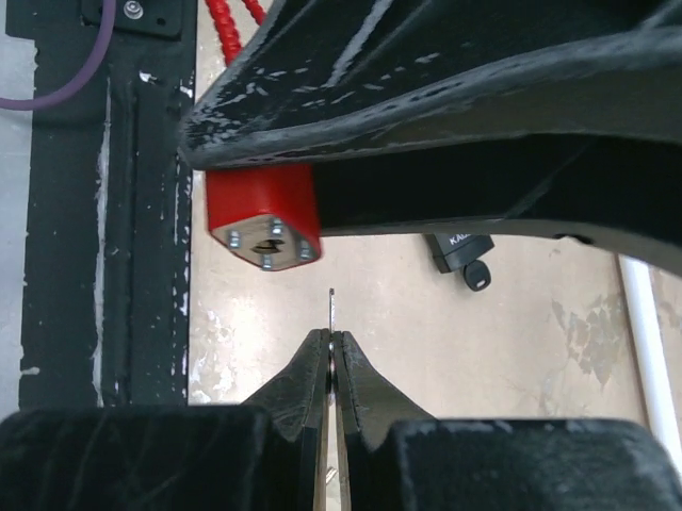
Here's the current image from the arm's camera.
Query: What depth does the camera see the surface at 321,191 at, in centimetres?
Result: 12.5 cm
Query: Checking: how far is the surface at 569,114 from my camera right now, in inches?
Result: 2.6 in
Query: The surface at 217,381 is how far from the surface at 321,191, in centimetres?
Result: 28.4 cm
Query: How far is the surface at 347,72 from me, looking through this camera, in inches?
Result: 3.3 in
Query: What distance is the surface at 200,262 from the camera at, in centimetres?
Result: 36.6 cm
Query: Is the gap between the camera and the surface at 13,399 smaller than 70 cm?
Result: Yes
